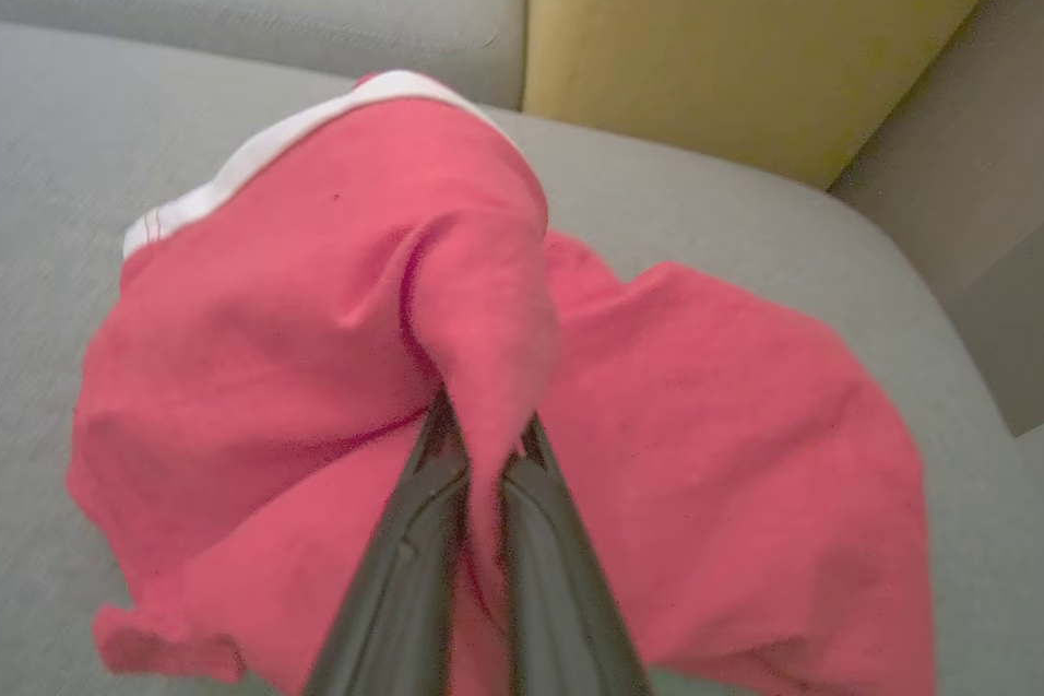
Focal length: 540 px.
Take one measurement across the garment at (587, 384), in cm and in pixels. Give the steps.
Actual size ≈ 28.2 cm
Opposite edges: (82, 384), (875, 384)
Size in pixels = 875 - 82 = 793 px
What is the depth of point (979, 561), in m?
0.222
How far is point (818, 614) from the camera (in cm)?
17.1
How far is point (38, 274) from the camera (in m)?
0.214
